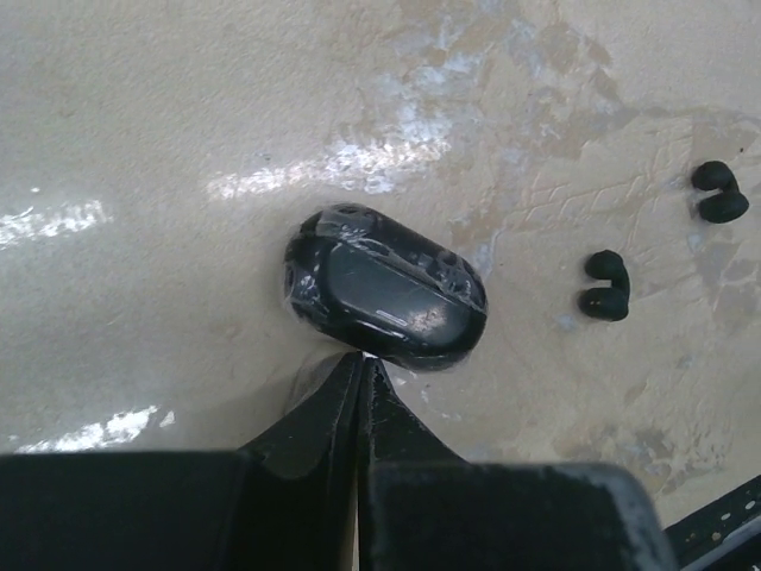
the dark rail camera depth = 21.8cm
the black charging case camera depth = 13.1cm
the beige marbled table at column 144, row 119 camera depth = 13.1cm
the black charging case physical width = 3.8cm
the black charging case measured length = 6.4cm
